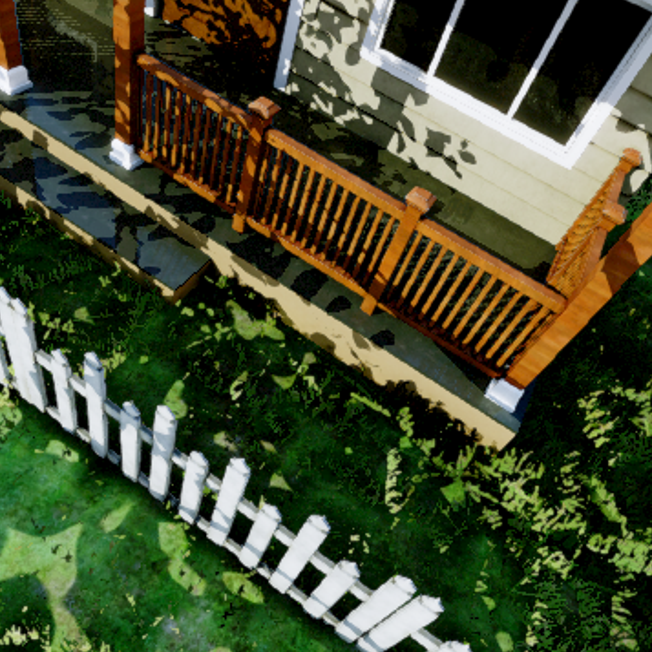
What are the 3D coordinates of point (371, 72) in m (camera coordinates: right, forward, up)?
(0.40, 4.79, 2.21)

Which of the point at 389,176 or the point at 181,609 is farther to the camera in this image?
the point at 389,176

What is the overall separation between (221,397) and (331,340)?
0.84 metres

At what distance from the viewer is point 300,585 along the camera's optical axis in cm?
337

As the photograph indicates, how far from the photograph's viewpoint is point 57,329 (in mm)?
3829

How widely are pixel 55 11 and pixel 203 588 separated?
5.11 metres

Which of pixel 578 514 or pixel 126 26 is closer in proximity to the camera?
pixel 126 26

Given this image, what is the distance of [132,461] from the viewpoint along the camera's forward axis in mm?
3292

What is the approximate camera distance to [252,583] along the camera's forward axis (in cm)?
335

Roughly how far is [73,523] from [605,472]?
3.44 metres

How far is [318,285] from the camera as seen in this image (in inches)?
161

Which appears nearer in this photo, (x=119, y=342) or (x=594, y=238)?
(x=594, y=238)

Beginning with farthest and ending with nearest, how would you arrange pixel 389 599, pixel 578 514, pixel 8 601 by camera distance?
pixel 578 514 > pixel 8 601 > pixel 389 599

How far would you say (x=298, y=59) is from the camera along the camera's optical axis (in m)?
5.07

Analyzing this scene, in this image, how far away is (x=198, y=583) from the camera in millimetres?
3288

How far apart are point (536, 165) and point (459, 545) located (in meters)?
2.91

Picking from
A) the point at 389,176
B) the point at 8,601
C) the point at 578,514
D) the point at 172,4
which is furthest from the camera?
the point at 172,4

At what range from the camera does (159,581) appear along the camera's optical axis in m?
3.26

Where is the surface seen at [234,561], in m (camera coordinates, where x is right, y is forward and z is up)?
(-0.48, 3.39, -1.23)

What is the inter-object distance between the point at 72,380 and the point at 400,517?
206 centimetres

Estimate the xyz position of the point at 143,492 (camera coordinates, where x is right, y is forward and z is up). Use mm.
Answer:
(-1009, 3474, -891)

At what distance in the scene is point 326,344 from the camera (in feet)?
13.9

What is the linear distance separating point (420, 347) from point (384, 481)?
0.88m
